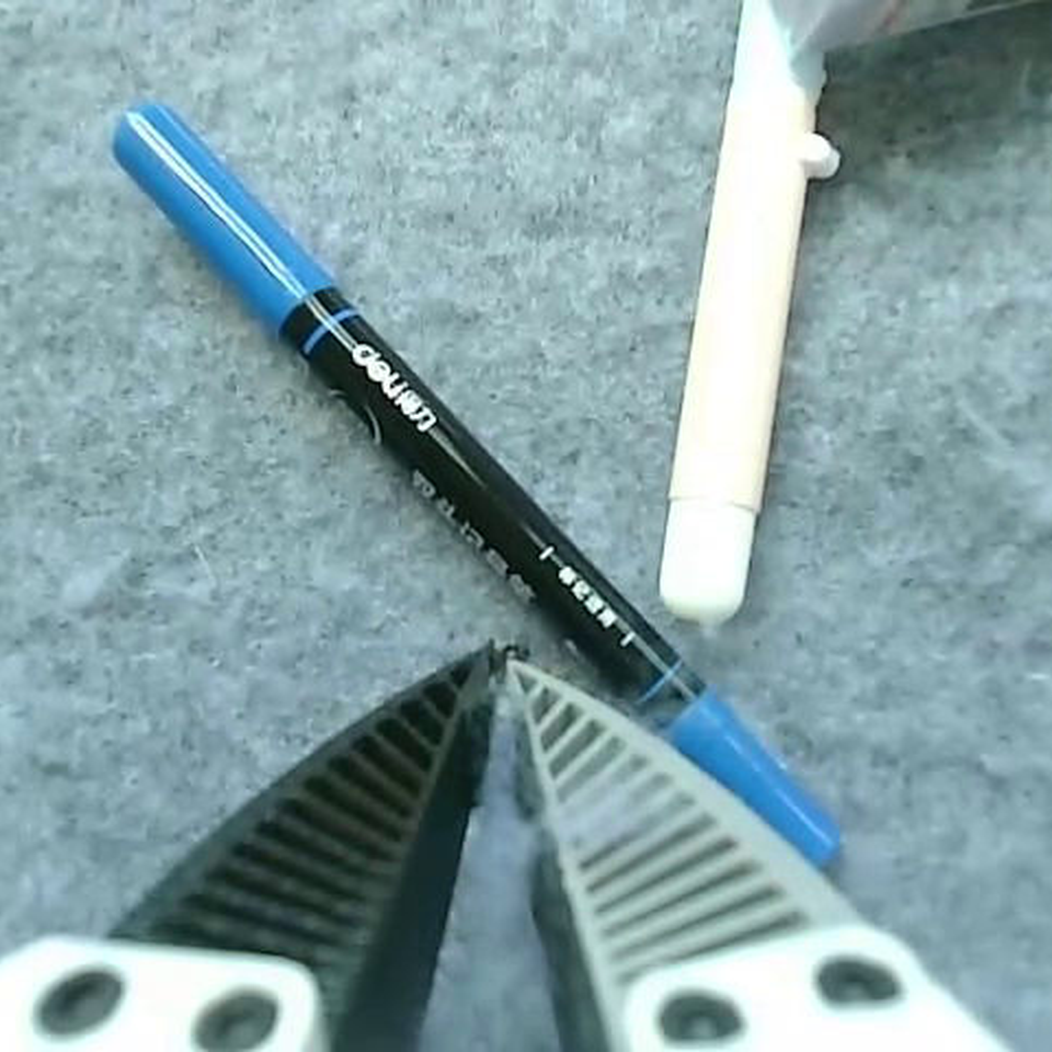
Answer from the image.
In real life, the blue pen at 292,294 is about 14.2cm long.
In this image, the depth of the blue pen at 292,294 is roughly 14.0cm.
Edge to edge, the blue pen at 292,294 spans 1.0cm.
